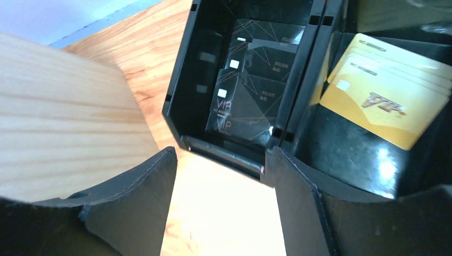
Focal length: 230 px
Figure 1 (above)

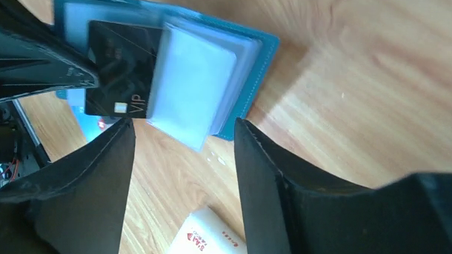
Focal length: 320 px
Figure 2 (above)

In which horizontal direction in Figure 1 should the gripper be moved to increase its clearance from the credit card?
left
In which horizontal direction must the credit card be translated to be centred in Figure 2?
right
